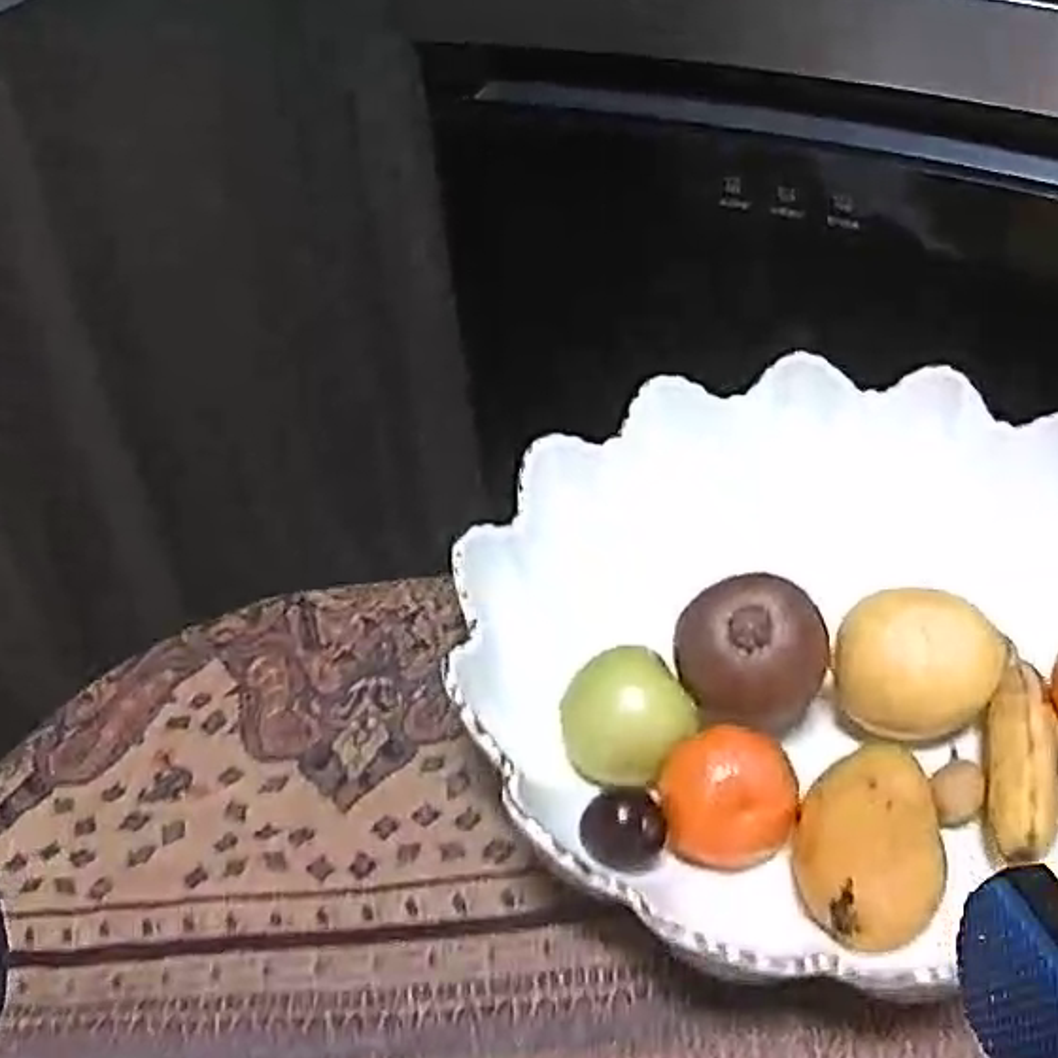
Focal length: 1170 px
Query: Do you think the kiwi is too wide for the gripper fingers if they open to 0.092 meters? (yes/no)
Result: no
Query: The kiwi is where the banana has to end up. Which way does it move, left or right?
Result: left
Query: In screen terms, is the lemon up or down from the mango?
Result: up
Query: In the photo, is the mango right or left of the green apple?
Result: right
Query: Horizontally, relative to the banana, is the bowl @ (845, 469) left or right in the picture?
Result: left
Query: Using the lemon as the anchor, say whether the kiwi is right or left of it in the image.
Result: left
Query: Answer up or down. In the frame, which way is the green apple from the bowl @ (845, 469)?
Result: down
